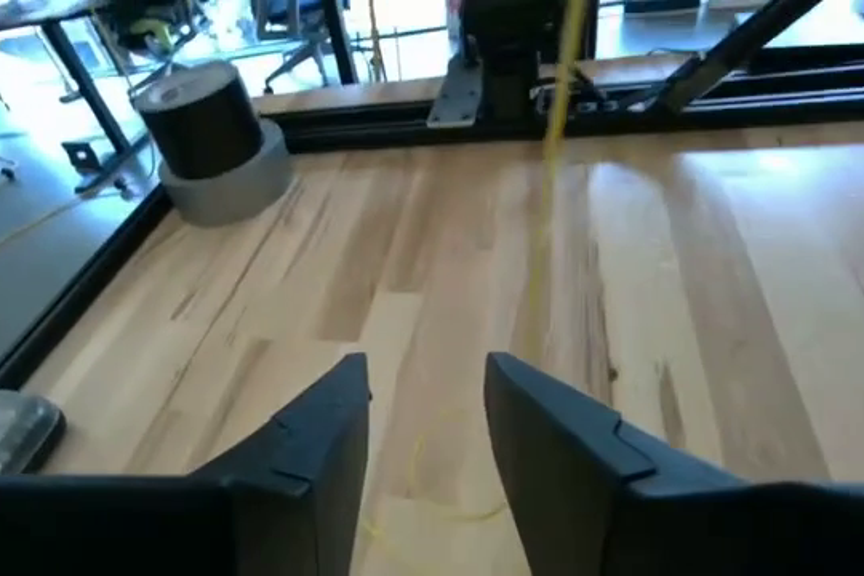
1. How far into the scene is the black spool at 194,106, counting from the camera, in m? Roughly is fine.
0.48
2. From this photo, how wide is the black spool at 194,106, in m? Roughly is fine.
0.10
